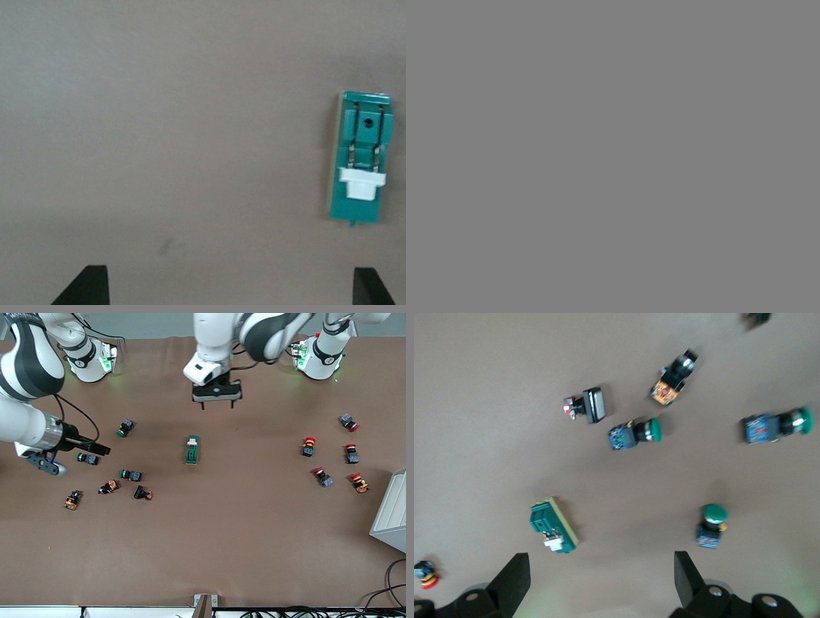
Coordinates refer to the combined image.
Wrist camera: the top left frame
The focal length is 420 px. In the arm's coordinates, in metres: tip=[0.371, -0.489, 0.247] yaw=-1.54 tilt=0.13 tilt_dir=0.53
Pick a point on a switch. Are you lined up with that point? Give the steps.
Switch: pixel (361, 157)
Going straight down, the gripper lands at: (262, 201)
Error right in the picture ≈ 0.091 m
Error up in the picture ≈ 0.044 m
Picture right, in the arm's axes = (cos(yaw), sin(yaw)) = (cos(-1.54), sin(-1.54)) = (0.031, -1.000)
Picture up, in the arm's axes = (-sin(yaw), cos(yaw)) = (1.000, 0.031)
Move = error right * picture right + error up * picture up = 0.091 * (0.031, -1.000) + 0.044 * (1.000, 0.031) = (0.047, -0.090) m
New position = tip + move = (0.371, -0.489) + (0.047, -0.090) = (0.418, -0.579) m
Length of the move = sqrt(0.047^2 + (-0.090)^2) = 0.102 m
Lined up (within 0.02 m)? 0.102 >= 0.02, so no
